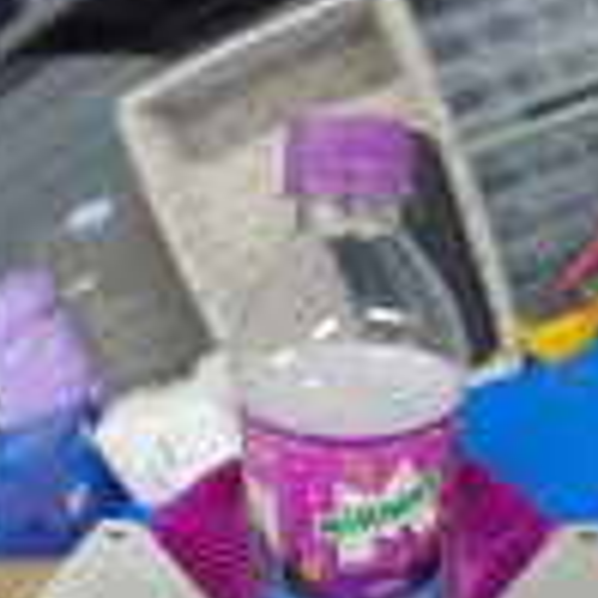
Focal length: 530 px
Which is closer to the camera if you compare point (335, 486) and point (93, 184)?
point (335, 486)
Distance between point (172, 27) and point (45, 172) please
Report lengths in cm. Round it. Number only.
30
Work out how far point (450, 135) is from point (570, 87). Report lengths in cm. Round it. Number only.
17
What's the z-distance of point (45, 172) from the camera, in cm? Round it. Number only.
73
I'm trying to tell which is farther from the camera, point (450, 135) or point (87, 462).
point (87, 462)
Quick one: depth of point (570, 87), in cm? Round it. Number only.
42
